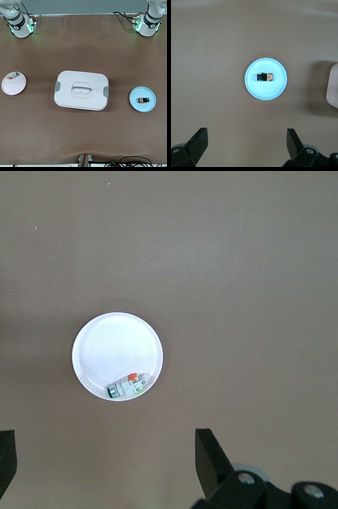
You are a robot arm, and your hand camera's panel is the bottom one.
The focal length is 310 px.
| depth at the white plate at 107,350 | 25 in. |
| the white plate at 107,350 real width | 7 in. |
